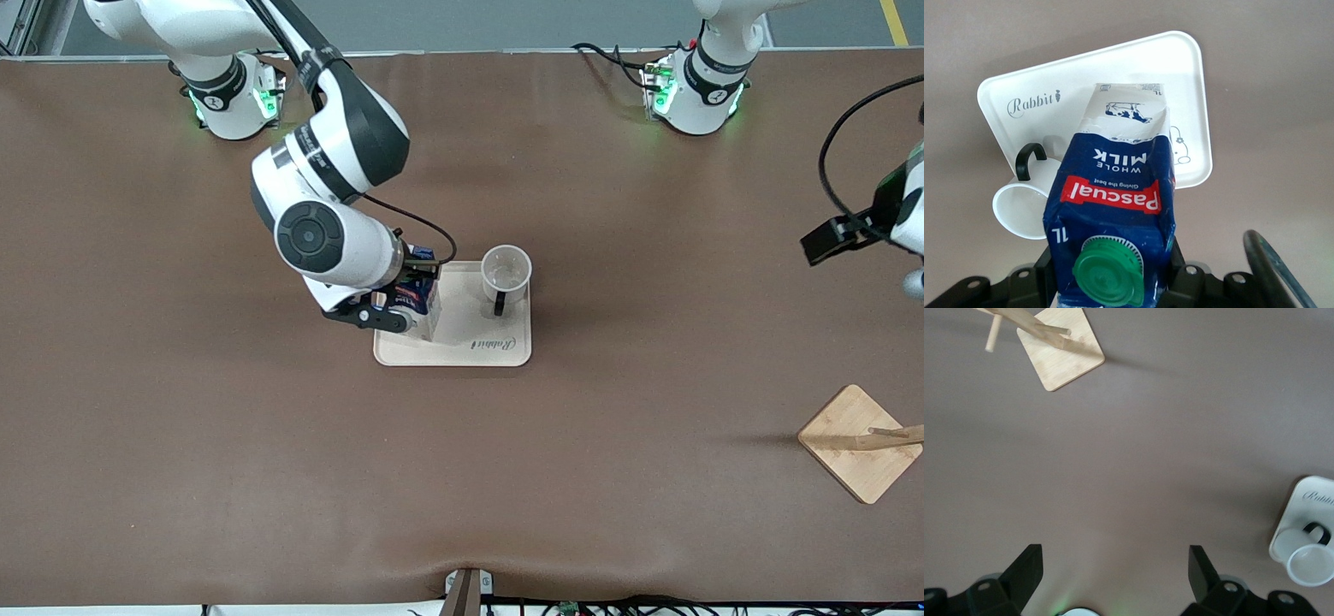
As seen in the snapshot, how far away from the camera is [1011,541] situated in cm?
70.6

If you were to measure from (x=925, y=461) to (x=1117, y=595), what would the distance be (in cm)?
65.5

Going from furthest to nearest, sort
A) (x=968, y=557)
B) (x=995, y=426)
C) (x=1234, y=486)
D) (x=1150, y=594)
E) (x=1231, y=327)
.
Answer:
(x=968, y=557)
(x=1150, y=594)
(x=995, y=426)
(x=1234, y=486)
(x=1231, y=327)

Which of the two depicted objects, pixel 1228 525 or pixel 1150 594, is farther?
pixel 1150 594

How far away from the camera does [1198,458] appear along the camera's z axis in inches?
23.03

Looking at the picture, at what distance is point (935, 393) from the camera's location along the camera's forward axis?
0.642 meters

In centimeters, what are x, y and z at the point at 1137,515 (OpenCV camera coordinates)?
(1.7, 13.0, 63.6)

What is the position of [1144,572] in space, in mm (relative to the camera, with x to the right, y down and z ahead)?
(37, 291, 668)

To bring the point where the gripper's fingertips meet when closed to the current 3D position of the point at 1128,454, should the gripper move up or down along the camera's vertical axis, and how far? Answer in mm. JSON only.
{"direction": "up", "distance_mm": 87}

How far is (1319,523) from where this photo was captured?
538mm

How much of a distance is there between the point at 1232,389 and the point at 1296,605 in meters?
0.527

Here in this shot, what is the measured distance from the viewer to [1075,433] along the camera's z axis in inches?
24.13

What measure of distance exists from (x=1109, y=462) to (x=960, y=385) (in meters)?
0.429

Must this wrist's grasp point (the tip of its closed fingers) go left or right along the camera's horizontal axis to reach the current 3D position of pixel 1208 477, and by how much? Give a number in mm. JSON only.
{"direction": "right", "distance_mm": 194}

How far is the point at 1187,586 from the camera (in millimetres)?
659

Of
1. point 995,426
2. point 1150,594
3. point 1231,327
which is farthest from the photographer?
point 1150,594

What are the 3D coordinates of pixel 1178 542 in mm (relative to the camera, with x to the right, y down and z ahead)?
(121, 199, 636)

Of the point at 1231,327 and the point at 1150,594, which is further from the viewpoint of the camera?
the point at 1150,594

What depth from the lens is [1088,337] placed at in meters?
0.556

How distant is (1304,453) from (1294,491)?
0.088m

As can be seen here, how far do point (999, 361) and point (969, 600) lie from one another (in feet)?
2.109

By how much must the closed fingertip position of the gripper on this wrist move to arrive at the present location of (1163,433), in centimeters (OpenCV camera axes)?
(8.7, -13.5, 41.9)

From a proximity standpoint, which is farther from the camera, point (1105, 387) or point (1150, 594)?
point (1150, 594)

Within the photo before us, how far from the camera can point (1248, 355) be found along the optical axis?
524 millimetres

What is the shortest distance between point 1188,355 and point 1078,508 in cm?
45.6

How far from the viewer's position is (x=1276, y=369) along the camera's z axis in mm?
522

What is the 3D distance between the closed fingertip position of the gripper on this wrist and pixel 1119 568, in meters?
0.557
